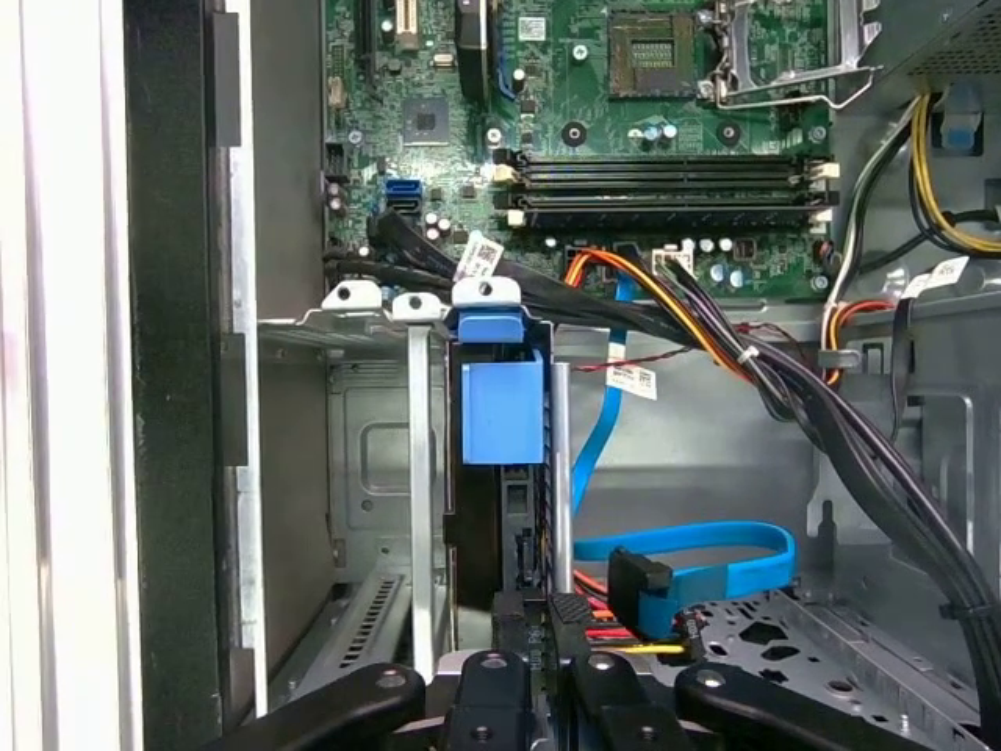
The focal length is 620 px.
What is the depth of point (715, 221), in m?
0.29
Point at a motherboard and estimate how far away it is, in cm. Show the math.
Position in the image: (551, 129)
Opposite edges: (327, 150), (829, 150)
Apparent span = 829 − 327 = 502 px
Physical span ≈ 24.2 cm
Depth = focal length × physical span ÷ apparent span = 620 × 24.2 ÷ 502 = 29.9 cm
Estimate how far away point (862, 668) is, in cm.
22.7
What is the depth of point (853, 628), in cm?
27.7
